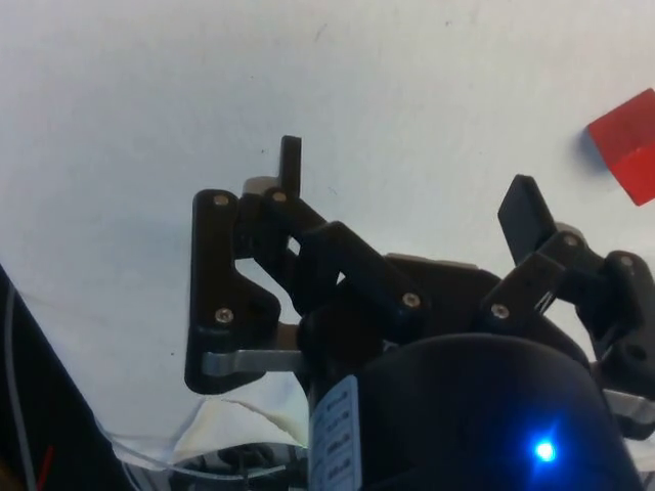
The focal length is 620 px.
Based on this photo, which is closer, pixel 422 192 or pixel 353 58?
pixel 353 58

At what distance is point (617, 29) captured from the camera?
407mm

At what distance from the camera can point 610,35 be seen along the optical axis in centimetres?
40.9

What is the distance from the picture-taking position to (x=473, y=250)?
54.7 cm

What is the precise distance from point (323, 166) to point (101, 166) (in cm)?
17.1

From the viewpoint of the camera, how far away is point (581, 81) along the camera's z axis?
433 millimetres

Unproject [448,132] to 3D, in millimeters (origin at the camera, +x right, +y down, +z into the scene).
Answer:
(88, -92, 461)

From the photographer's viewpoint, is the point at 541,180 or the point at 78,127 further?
the point at 541,180

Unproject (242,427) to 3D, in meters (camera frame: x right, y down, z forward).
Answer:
(-0.103, 0.201, 0.734)

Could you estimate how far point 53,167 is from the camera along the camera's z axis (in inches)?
19.01

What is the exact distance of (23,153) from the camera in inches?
18.67

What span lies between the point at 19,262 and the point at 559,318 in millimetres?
504

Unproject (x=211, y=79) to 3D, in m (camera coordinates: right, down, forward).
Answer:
(-0.081, -0.122, 0.431)

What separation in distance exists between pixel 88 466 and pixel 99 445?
66 millimetres

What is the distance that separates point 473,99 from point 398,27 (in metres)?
0.078

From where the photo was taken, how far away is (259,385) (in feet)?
2.250

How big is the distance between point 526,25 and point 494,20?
0.069ft

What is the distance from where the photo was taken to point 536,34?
409mm

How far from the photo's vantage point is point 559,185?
1.630 ft

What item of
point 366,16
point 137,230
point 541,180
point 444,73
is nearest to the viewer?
point 366,16

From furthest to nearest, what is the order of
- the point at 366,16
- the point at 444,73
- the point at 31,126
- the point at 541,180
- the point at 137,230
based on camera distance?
the point at 137,230
the point at 541,180
the point at 31,126
the point at 444,73
the point at 366,16

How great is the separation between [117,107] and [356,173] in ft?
0.597

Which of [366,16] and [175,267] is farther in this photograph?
[175,267]
